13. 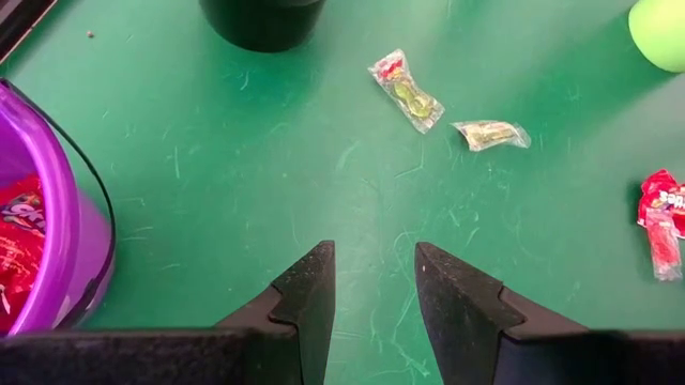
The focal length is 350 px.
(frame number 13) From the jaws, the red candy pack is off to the left as seen in the photo.
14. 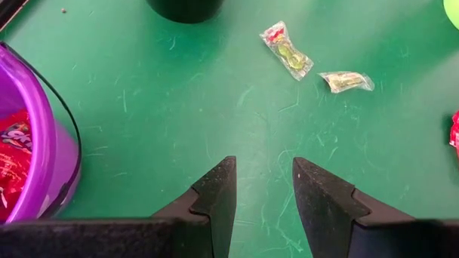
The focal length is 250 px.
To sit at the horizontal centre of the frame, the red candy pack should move right.
